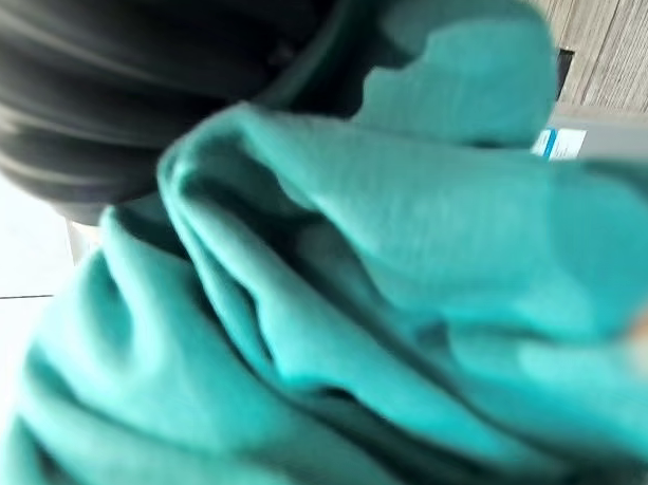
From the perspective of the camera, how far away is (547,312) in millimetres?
78

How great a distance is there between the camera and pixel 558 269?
0.207 feet

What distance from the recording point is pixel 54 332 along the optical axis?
0.287ft

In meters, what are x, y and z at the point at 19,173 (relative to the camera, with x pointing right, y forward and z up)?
(-0.067, 0.071, 0.015)

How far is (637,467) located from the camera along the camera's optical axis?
0.063 m

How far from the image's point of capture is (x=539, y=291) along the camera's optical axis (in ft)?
0.252

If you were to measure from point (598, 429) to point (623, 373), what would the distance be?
1.2 centimetres

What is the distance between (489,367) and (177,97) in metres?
0.093

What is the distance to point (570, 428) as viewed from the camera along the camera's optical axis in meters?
0.070

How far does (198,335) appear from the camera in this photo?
0.061 meters

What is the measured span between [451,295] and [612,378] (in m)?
0.035

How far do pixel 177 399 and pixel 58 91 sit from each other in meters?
0.069

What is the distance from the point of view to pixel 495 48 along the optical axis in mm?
73

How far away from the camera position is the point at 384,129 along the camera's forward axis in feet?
0.257

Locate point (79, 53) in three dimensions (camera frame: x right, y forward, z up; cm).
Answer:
(-4.6, 6.2, 3.6)

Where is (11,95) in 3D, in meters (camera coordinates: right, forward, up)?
(-0.061, 0.063, 0.029)

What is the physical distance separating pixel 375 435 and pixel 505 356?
38 mm

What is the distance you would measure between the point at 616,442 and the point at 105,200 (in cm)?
11.6
